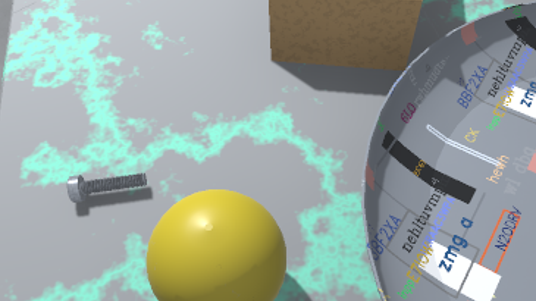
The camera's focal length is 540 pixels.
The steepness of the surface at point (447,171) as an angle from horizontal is 0 degrees.
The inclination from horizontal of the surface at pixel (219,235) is 10 degrees.
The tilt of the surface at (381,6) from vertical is 0 degrees.
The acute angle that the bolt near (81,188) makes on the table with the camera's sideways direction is 8 degrees.
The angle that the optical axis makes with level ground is 55 degrees.
